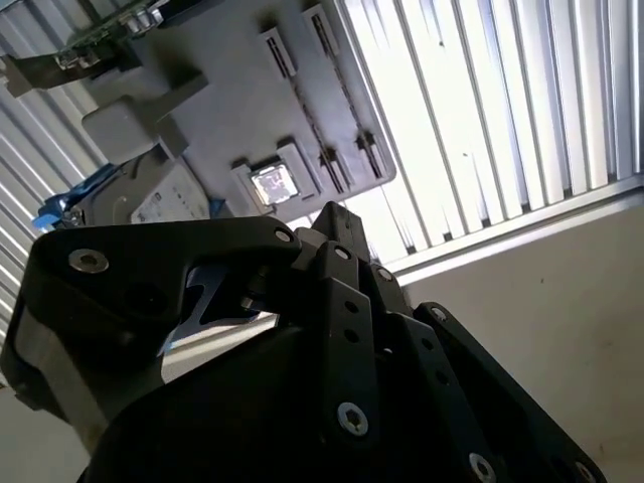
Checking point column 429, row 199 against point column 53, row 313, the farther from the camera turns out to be point column 429, row 199.
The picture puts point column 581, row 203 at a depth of 38.8 centimeters.
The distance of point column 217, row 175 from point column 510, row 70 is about 26.6 centimeters.
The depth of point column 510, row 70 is 32.3 centimeters.
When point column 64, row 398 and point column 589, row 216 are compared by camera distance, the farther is point column 589, row 216.
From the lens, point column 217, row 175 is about 36.6 centimeters away.
